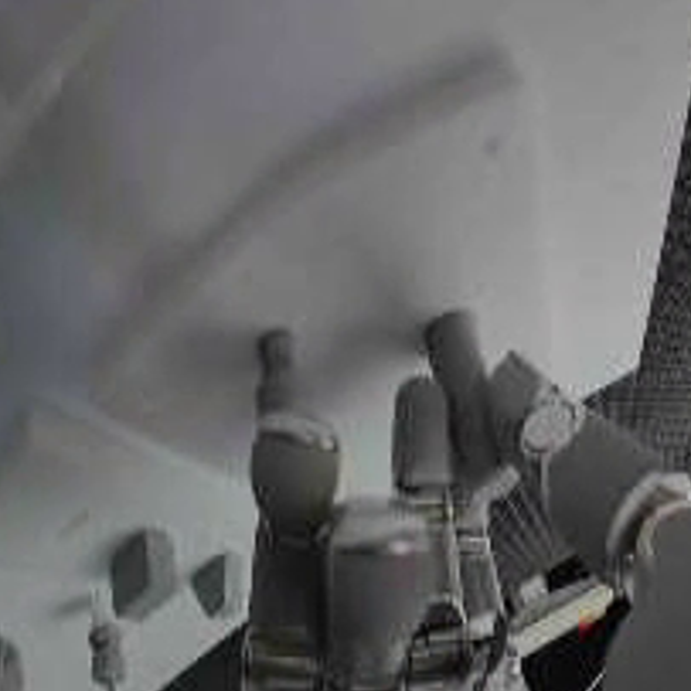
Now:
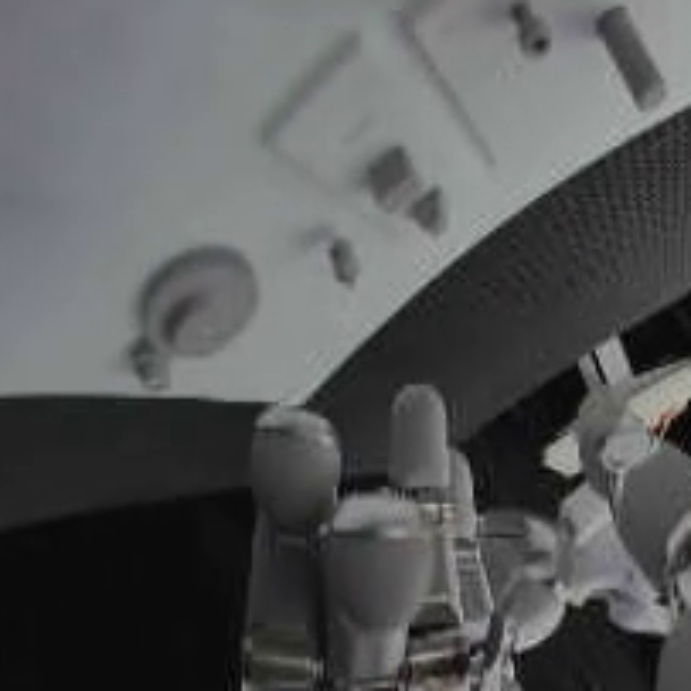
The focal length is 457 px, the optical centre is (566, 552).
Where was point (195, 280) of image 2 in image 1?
out of view
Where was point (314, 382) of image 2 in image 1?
out of view
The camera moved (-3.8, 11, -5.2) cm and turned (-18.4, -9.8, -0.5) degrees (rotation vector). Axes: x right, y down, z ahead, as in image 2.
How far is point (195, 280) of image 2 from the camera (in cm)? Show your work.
Same point in image 1: out of view, so can't triangulate
Depth by eye ~ 15.7 cm
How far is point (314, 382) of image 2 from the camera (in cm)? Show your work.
Same point in image 1: out of view, so can't triangulate
Depth by eye ~ 33.1 cm
